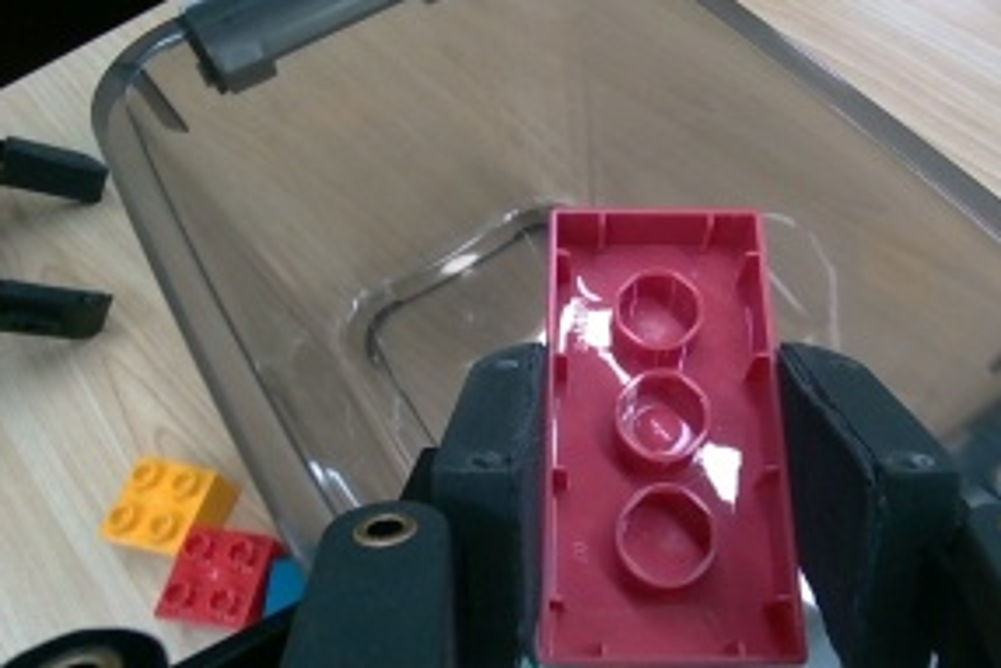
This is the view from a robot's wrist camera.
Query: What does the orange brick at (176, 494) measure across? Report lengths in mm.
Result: About 36 mm
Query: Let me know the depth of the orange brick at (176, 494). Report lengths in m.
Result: About 0.263 m
